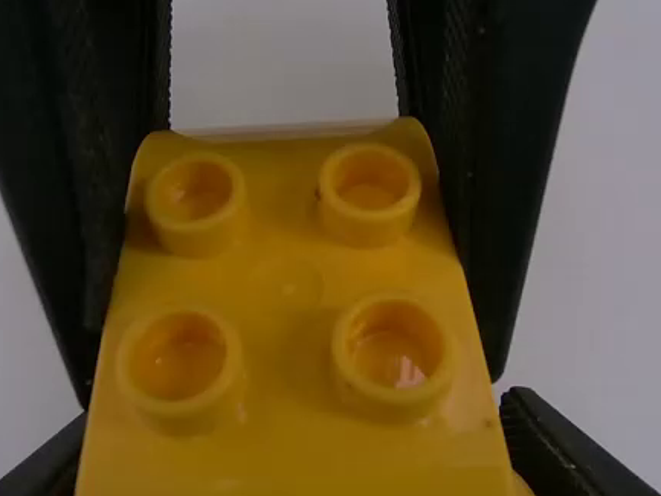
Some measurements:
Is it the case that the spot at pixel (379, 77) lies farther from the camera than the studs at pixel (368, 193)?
Yes
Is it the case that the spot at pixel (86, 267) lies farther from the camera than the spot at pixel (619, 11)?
No
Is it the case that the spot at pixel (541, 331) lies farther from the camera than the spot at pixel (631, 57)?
No
